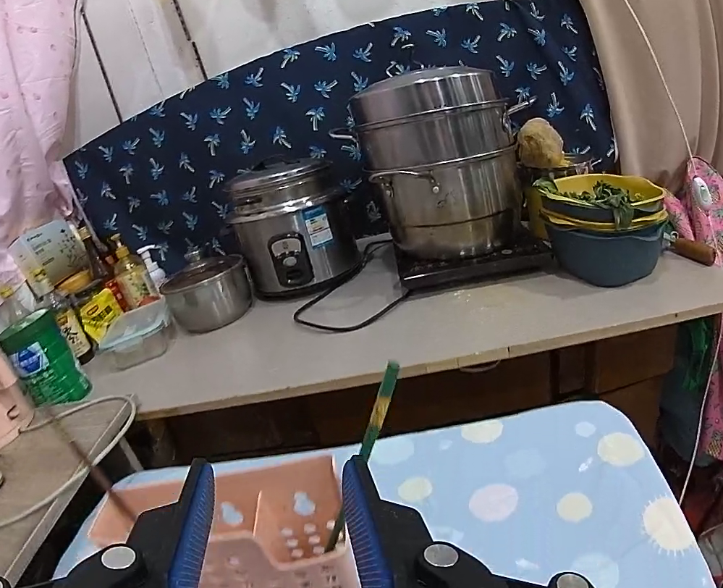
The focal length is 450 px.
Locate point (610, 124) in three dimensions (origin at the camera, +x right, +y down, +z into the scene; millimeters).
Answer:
(594, -409, 882)

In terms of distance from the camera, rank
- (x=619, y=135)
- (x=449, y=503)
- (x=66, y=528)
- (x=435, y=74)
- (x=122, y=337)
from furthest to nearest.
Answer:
1. (x=619, y=135)
2. (x=122, y=337)
3. (x=435, y=74)
4. (x=66, y=528)
5. (x=449, y=503)

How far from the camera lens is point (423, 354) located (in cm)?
60.2

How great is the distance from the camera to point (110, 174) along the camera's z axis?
1.072 meters

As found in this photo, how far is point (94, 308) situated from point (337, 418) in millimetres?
625

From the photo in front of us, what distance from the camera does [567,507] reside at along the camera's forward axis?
0.346 metres

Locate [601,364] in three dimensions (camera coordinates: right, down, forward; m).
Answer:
(0.423, 0.104, 0.695)

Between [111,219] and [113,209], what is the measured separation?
0.031m

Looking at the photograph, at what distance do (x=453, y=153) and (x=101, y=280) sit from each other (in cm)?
81.8

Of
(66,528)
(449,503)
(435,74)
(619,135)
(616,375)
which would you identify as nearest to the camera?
(449,503)

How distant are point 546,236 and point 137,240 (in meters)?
1.053

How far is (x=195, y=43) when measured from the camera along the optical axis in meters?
1.032

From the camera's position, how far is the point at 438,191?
70.9cm

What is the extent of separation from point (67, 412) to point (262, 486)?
20.65 inches

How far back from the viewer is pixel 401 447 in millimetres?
485

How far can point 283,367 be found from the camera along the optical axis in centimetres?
65.3

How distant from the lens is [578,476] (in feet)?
1.239

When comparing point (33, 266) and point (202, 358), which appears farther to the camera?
point (33, 266)

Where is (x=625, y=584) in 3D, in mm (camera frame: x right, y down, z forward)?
(224, 210, 254)

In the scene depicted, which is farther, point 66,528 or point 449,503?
point 66,528

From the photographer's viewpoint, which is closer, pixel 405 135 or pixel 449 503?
pixel 449 503

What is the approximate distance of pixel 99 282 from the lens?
92.3 centimetres

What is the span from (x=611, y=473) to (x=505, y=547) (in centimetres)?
13.7
